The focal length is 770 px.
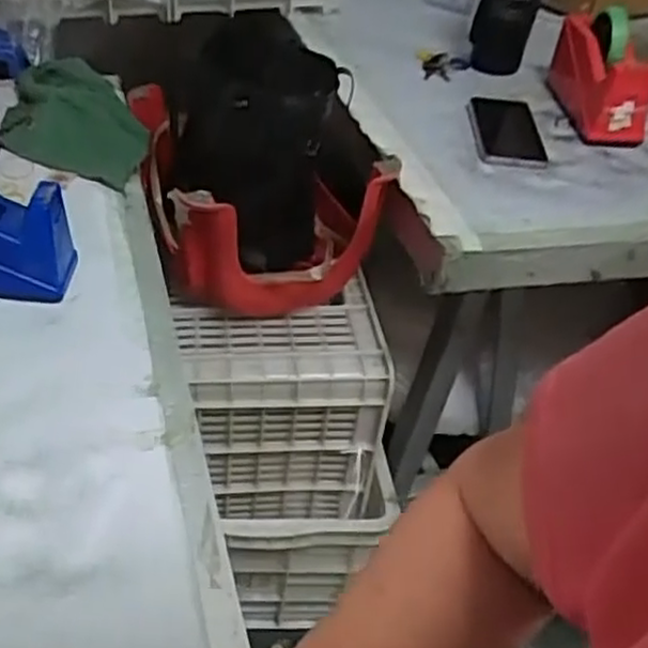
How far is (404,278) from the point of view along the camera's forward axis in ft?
3.489

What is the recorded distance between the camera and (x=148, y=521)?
0.525 metres

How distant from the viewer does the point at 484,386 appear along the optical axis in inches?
45.19

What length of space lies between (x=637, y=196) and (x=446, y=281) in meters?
0.287

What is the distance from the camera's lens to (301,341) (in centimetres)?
92.8

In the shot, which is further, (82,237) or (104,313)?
(82,237)

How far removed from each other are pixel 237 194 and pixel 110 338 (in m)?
0.331

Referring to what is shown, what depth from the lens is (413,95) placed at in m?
1.081

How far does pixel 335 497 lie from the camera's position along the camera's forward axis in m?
1.021

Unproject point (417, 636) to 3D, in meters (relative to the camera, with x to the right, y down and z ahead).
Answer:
(0.044, 0.152, 0.387)

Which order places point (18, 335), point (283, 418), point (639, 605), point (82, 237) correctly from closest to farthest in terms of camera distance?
point (639, 605) → point (18, 335) → point (82, 237) → point (283, 418)

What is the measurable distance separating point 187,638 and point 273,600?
0.671m

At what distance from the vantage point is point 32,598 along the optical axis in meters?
0.471

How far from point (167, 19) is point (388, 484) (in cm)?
81.6

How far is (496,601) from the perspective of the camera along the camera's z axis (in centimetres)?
40.2

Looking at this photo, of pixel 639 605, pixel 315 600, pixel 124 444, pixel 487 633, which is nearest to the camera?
pixel 639 605

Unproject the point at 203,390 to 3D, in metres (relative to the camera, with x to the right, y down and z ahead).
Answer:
(-0.137, 0.076, 0.868)

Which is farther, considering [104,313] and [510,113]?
[510,113]

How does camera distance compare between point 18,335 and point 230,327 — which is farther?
point 230,327

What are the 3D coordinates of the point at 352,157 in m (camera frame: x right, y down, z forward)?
(0.031, -0.203, 0.965)

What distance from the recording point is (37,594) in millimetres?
475

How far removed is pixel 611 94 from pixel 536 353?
0.355m

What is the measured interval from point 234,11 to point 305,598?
3.083ft
